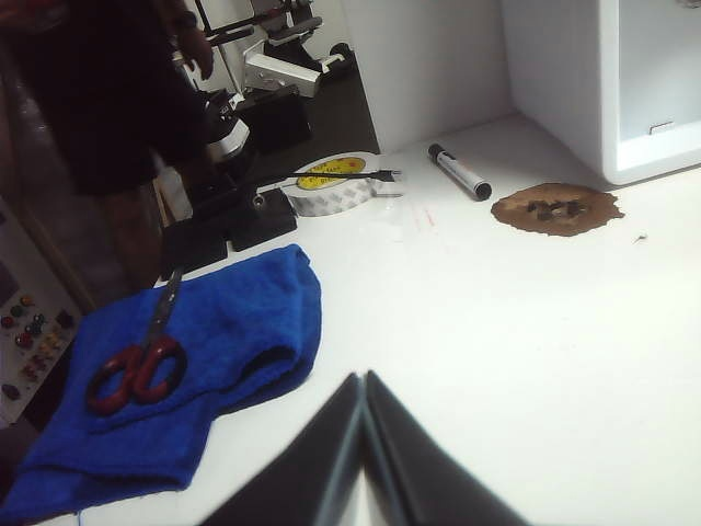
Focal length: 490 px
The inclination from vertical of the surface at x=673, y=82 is 3 deg.
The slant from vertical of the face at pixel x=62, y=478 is 67 deg.
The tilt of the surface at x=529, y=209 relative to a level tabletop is 1 deg.
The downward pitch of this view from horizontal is 31 deg.
